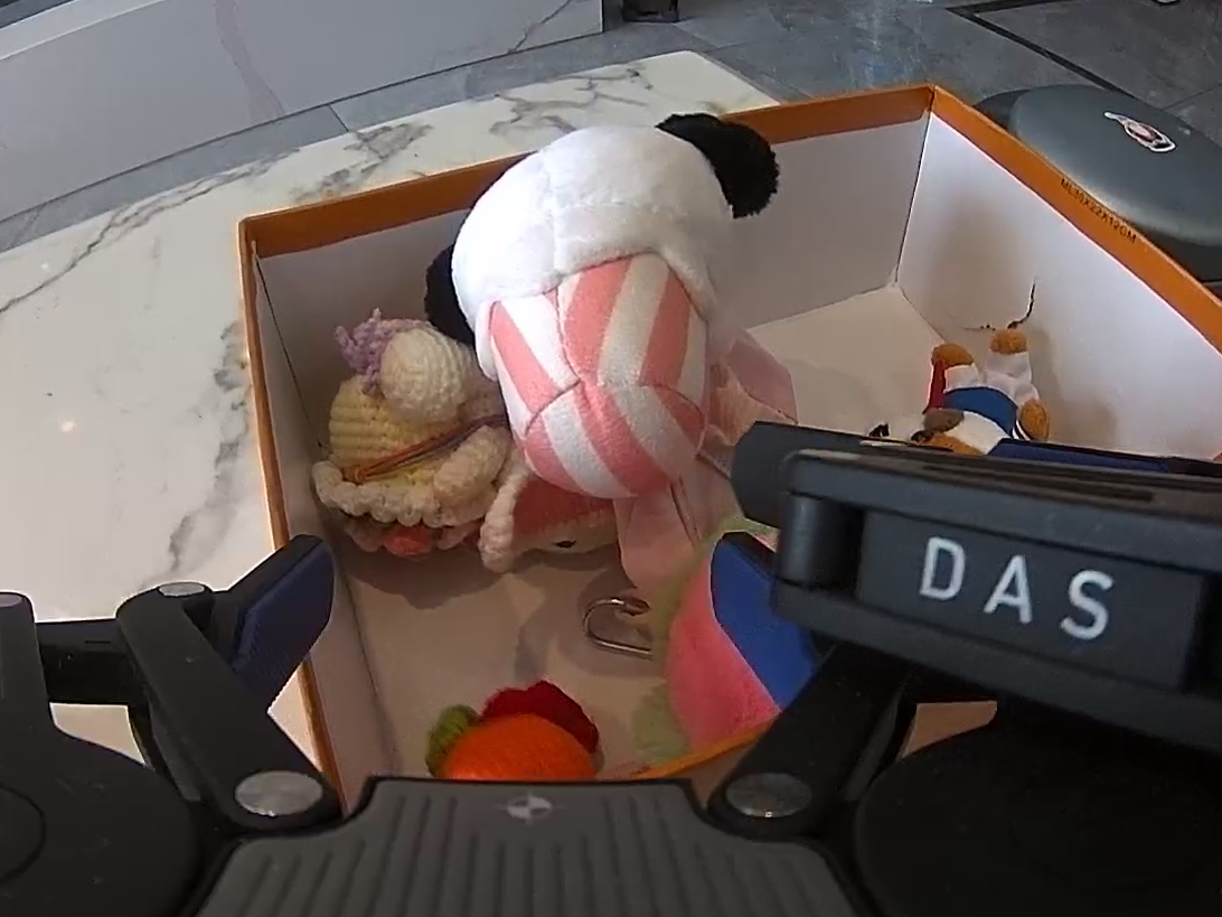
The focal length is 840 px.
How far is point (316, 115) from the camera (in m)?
1.482
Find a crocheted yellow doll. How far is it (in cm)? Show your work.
Position in the image: (420, 434)
Edges: (395, 553), (434, 329)
Span in pixels = √((434 − 395)² + (553 − 329)²) = 227 px
Real span ≈ 7.1 cm
Depth = focal length × real span / span in pixels = 840 × 7.1 / 227 = 26.3 cm
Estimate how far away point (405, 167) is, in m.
0.509
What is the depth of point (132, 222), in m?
0.491
